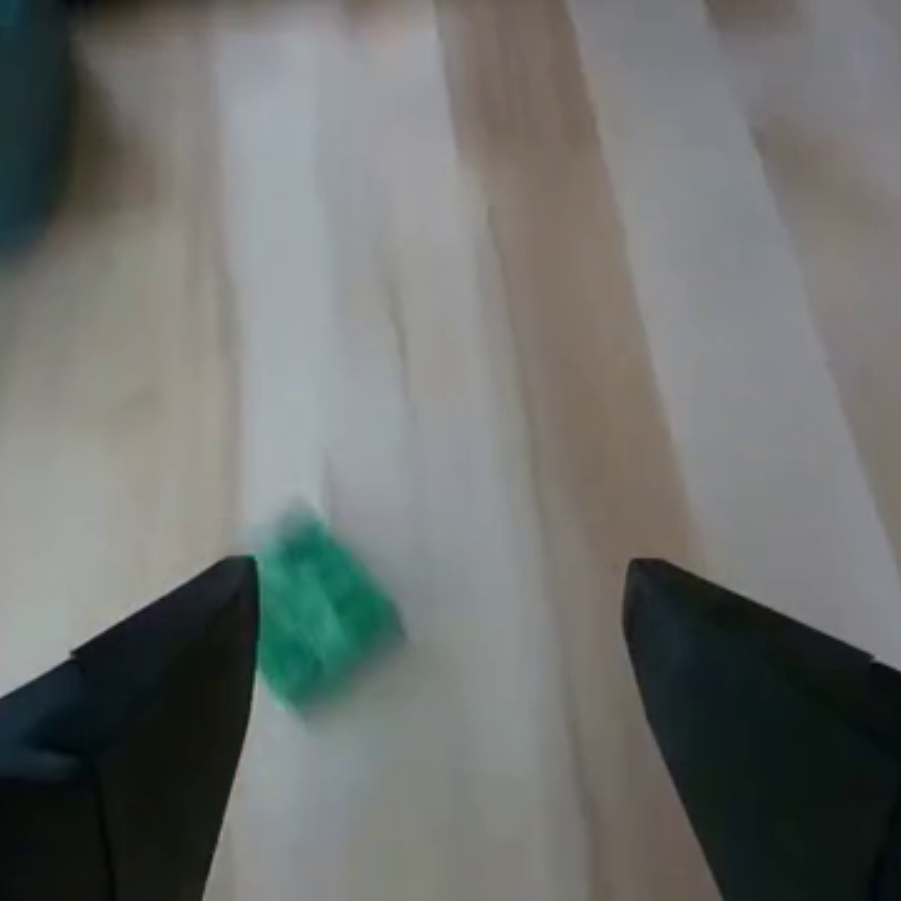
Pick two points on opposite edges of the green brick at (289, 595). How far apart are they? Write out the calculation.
Physical span ≈ 3.3 cm
Edge pixels: (253, 554), (355, 671)
Span in the image = √((355 − 253)² + (671 − 554)²) = 155 px
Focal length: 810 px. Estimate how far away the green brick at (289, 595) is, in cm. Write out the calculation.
Distance from the camera = focal length × physical span / span in the image = 810 × 3.3 / 155 = 17.2 cm
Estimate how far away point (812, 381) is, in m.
0.200
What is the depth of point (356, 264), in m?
0.225
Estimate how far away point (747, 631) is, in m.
0.081
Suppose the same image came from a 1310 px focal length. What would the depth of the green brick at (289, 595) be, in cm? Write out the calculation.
Distance from the camera = focal length × physical span / span in the image = 1310 × 3.3 / 155 = 27.9 cm
